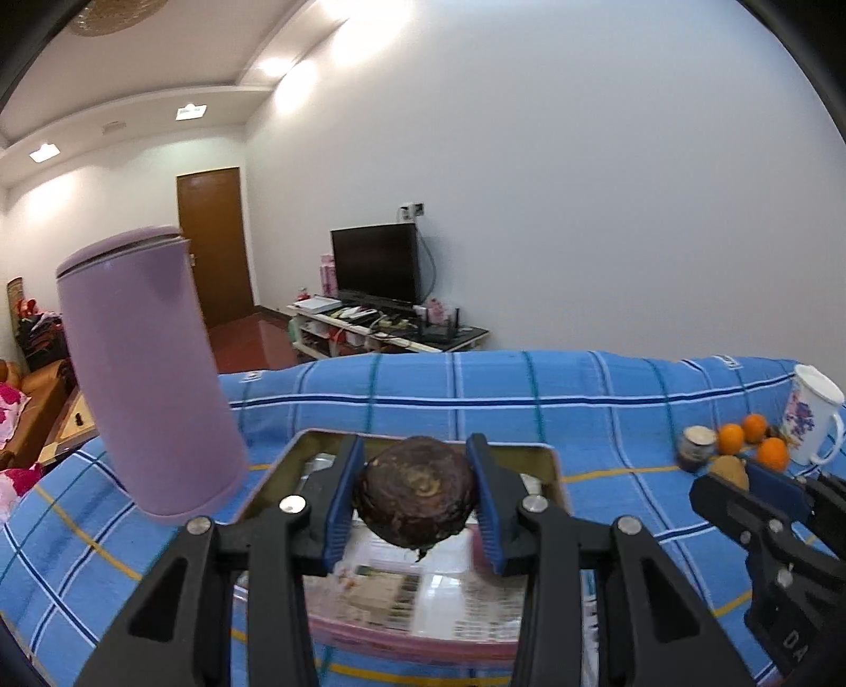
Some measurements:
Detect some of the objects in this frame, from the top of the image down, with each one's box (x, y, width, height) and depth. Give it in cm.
- brown wooden door: [177, 168, 77, 160], 318.3 cm
- black television: [331, 223, 90, 81], 182.3 cm
- pink bottle: [320, 254, 17, 44], 228.7 cm
- tv stand: [283, 304, 207, 55], 220.8 cm

